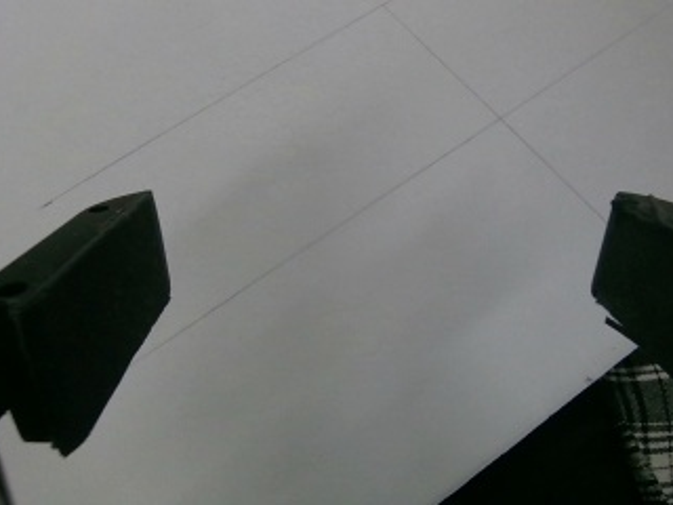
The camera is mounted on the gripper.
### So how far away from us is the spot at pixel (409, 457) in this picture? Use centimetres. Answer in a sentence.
From the viewpoint of this photo, the spot at pixel (409, 457) is 16.2cm away.

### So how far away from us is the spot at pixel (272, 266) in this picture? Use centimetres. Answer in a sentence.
From the viewpoint of this photo, the spot at pixel (272, 266) is 19.5cm away.

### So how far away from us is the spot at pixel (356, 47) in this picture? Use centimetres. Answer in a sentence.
From the viewpoint of this photo, the spot at pixel (356, 47) is 23.2cm away.

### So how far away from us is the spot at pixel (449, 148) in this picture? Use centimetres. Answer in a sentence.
From the viewpoint of this photo, the spot at pixel (449, 148) is 20.5cm away.

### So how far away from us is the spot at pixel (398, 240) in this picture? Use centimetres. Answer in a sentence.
From the viewpoint of this photo, the spot at pixel (398, 240) is 19.3cm away.

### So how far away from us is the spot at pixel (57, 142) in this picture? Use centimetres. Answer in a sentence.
From the viewpoint of this photo, the spot at pixel (57, 142) is 23.3cm away.

